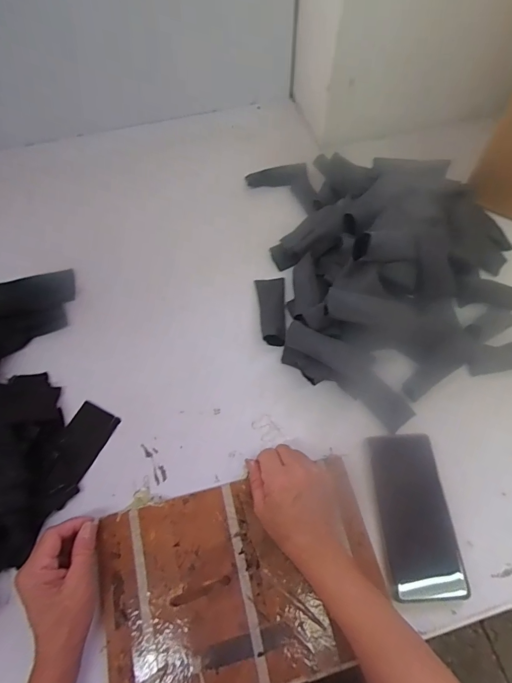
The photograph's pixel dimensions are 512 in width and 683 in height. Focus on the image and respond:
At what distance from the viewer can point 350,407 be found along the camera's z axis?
18.77 inches

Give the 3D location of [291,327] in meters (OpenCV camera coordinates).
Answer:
(0.043, -0.017, 0.466)

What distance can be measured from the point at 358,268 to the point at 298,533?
312 millimetres

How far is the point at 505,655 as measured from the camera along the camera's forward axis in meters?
1.003

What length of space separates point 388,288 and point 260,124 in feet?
1.844

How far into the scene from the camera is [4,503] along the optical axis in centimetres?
40.0

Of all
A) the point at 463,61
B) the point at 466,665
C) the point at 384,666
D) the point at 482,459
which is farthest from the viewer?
the point at 466,665

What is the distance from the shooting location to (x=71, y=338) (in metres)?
0.574

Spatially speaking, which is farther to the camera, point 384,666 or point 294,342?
point 294,342

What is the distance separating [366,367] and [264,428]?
0.485 ft

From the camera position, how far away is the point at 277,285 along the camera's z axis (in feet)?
1.880

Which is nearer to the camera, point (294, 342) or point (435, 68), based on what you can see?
point (294, 342)

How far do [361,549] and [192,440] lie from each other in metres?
0.223

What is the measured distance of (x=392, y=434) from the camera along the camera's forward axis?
46.3 centimetres

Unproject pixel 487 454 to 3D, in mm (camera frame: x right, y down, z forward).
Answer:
(276, 135, 463)

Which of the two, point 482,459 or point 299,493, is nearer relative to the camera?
point 299,493

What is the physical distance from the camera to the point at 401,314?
1.632 feet

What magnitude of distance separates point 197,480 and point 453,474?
0.976ft

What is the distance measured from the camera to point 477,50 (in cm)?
58.3

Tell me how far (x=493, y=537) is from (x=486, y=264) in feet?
1.191

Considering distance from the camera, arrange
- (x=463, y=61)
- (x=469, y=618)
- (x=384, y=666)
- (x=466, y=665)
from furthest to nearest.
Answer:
(x=466, y=665)
(x=463, y=61)
(x=469, y=618)
(x=384, y=666)

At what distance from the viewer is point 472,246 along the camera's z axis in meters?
0.534

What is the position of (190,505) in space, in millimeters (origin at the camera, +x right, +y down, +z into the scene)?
(-72, 181, 429)
